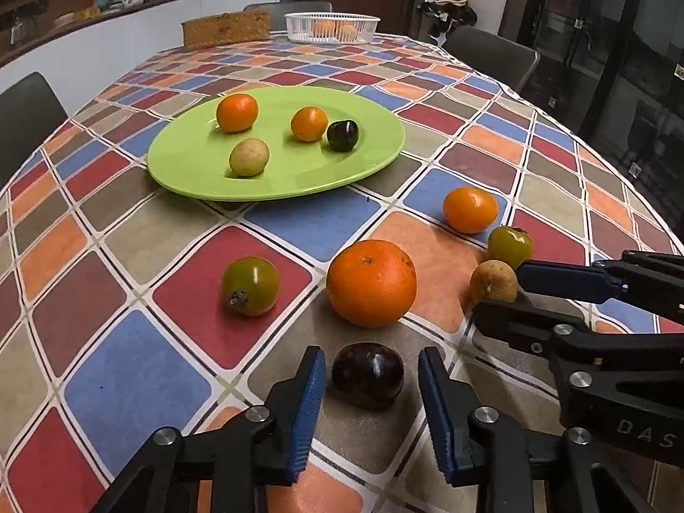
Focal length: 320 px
Operator: the tan fruit located at column 492, row 281 vs the white basket located at column 331, row 28, which is further away
Robot: The white basket.
Operator: i wonder if the dark plum located at column 368, row 376 is wider than 1 centimeter
Robot: Yes.
Operator: Which is the more faraway one, the dark plum located at column 368, row 376 or the wicker box located at column 226, row 28?
Robot: The wicker box.
Operator: Need depth of the green plate located at column 375, row 161 from the camera. In cm, please. No need to be exact.
Robot: Around 21 centimeters.
